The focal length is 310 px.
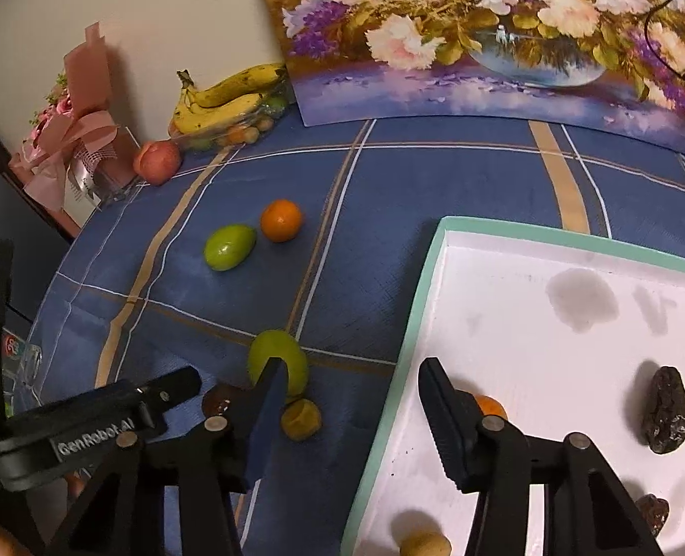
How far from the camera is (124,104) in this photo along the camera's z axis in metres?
0.485

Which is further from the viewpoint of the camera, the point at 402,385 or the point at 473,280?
the point at 473,280

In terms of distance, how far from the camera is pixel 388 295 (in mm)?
216

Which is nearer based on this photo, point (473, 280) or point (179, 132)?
point (473, 280)

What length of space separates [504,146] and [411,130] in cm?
10.7

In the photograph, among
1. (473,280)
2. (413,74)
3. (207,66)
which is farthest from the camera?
(207,66)

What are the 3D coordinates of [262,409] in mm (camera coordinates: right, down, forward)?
(-24, 39, 84)

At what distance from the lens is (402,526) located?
13.1 cm

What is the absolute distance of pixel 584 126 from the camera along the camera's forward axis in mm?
253

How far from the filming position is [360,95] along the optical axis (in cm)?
33.5

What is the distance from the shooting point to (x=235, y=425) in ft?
0.252

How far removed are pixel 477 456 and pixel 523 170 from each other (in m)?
0.262

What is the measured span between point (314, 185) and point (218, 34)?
350 mm

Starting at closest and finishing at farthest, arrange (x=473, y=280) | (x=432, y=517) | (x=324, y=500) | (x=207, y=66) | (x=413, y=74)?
(x=432, y=517), (x=324, y=500), (x=473, y=280), (x=413, y=74), (x=207, y=66)

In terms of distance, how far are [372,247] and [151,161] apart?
1.362ft

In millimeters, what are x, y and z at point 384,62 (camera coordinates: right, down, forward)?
(47, -252, 295)

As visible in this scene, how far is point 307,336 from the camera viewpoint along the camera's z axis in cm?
21.7

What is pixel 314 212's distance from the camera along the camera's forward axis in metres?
0.281

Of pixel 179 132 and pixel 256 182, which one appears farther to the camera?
pixel 179 132

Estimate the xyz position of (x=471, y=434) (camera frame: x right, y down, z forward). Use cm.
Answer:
(3.4, 4.1, 6.9)

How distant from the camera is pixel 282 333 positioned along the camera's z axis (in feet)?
0.642

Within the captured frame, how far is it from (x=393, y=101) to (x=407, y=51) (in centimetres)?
6.9

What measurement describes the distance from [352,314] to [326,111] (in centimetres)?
28.6
